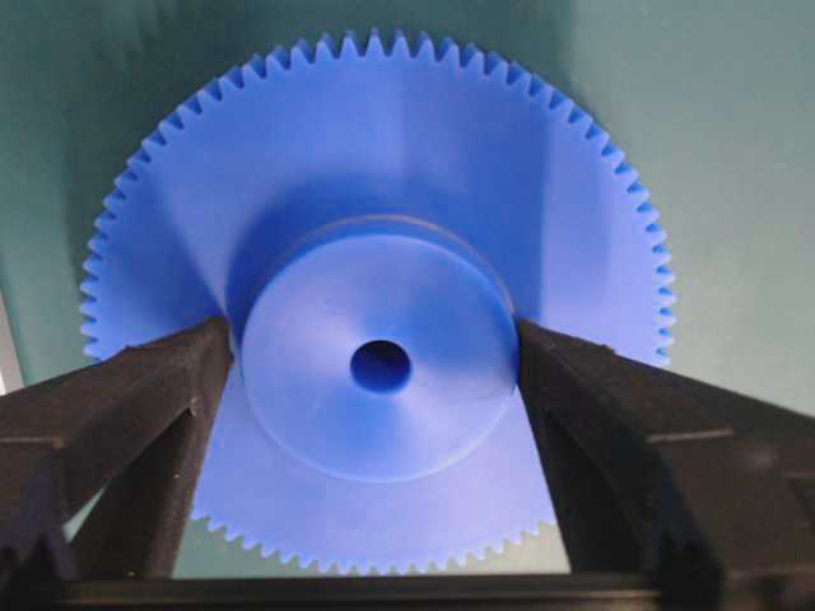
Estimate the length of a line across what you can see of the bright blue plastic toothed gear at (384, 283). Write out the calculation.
True size ≈ 12.4 cm
Edges: (249, 548), (500, 57)
Apparent size = √((500 − 249)² + (548 − 57)²) = 551 px
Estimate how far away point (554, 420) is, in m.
0.140
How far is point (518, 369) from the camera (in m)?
0.158
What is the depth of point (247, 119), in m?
0.154
